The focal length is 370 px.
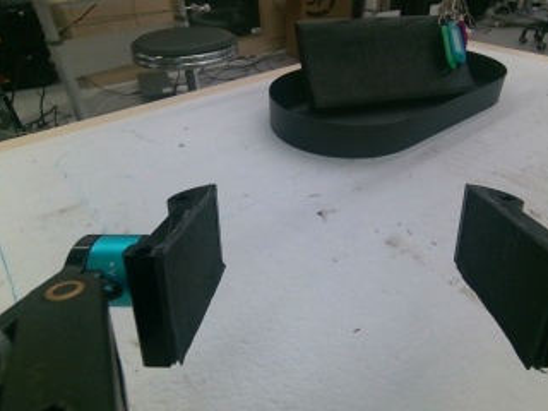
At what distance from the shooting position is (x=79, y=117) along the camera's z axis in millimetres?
1636

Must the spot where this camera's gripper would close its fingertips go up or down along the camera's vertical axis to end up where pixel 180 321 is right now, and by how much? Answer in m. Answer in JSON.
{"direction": "down", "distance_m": 0.017}

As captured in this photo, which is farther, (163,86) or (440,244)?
(163,86)

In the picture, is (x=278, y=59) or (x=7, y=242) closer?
(x=7, y=242)

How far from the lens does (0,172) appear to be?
0.318 meters

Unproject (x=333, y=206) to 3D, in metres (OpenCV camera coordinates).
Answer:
(0.042, 0.001, 0.257)

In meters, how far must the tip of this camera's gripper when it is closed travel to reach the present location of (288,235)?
0.125

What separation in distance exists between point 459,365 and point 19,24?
235.7 cm

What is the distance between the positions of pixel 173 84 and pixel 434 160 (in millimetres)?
2051

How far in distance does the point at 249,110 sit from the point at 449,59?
8.73 inches

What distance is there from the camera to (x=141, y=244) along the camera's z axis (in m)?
0.080

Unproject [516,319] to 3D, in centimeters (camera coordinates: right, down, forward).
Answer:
(5.5, 2.6, 7.9)

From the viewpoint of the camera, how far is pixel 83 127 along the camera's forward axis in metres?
0.386

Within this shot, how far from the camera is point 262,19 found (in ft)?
8.555

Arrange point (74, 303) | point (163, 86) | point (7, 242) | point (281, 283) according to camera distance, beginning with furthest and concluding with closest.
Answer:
point (163, 86)
point (7, 242)
point (281, 283)
point (74, 303)

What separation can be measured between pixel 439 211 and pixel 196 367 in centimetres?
18.0

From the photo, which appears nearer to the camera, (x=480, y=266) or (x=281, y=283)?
(x=480, y=266)

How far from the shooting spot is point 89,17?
179.5cm

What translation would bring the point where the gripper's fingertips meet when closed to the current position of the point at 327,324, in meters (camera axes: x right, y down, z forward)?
(0.007, 0.051, 0.070)

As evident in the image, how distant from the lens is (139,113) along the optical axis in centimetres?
40.3

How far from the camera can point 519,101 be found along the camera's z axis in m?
0.391

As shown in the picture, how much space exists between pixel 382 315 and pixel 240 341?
0.071 metres

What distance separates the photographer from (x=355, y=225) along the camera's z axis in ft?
0.786

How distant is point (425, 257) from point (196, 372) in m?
0.139

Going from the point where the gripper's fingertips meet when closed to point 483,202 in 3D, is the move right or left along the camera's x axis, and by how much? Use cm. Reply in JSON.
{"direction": "right", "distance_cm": 3.5}

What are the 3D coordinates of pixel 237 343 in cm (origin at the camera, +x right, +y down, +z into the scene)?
(-1.7, 6.5, 17.7)

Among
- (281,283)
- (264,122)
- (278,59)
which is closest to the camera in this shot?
(281,283)
